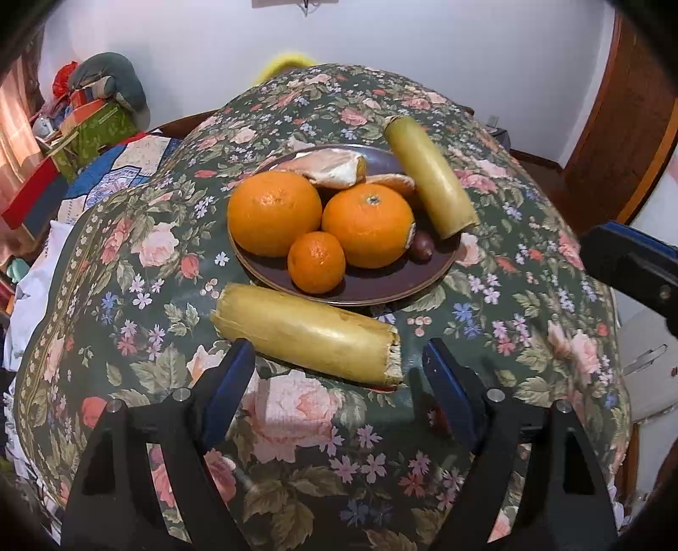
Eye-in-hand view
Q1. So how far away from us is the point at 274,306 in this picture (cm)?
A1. 13.6 cm

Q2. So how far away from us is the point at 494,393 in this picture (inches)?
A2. 2.7 in

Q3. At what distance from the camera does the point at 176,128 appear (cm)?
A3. 66.5 cm

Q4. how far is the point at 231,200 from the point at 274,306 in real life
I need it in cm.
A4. 7.9 cm

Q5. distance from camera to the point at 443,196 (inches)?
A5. 6.6 in

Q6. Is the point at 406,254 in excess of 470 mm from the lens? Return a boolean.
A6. False

